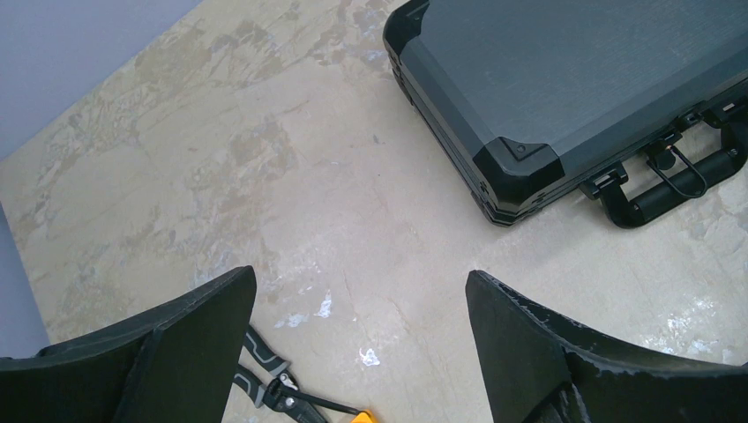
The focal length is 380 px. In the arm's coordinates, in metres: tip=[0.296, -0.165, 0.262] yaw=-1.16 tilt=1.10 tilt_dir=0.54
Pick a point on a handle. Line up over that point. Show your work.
Handle: at (632, 213)
Going straight down, the gripper lands at: (427, 296)
Gap right in the picture ≈ 0.188 m
Gap up in the picture ≈ 0.072 m
Picture right, in the arm's axes = (cos(yaw), sin(yaw)) = (cos(-1.16), sin(-1.16)) = (0.399, -0.917)
Picture up, in the arm's axes = (-sin(yaw), cos(yaw)) = (0.917, 0.399)
Move = gap right × picture right + gap up × picture up = 0.188 × (0.399, -0.917) + 0.072 × (0.917, 0.399) = (0.141, -0.144) m
Goal = tip + move = (0.296, -0.165) + (0.141, -0.144) = (0.437, -0.309) m
Distance to move = √(0.141² + (-0.144)²) = 0.202 m
Already lined up (within 0.02 m)? 0.202 ≥ 0.02, so no
